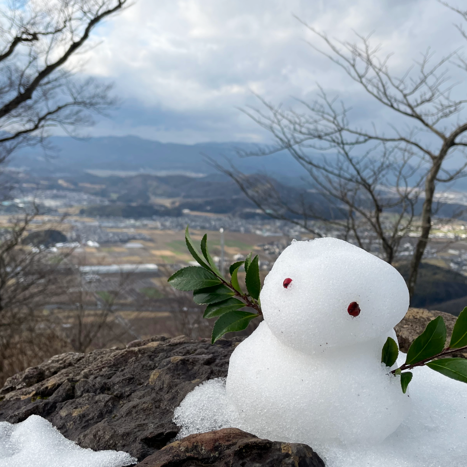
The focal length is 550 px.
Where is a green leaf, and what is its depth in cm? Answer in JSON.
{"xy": [193, 279], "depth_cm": 54.0}
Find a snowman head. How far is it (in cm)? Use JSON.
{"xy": [331, 295], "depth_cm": 45.7}
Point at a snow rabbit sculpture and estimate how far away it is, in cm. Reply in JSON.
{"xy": [322, 348], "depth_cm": 46.7}
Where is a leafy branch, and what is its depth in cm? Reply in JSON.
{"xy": [220, 289], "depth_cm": 55.2}
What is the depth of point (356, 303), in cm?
45.5
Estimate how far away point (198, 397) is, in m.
0.54
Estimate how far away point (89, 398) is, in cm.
56.3
